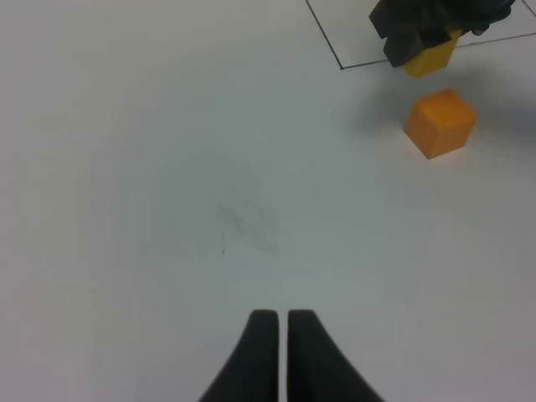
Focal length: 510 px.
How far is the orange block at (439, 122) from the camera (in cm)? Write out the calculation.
Actual size ≈ 5.5 cm
Opposite edges: (417, 99), (462, 146)
Size in pixels = sqrt((462 - 417)^2 + (146 - 99)^2) = 65 px
Distance = focal length * actual size / size in pixels = 510 * 5.5 / 65 = 43.2 cm
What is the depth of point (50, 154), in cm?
42.9
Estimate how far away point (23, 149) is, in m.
0.432
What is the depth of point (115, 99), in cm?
46.5
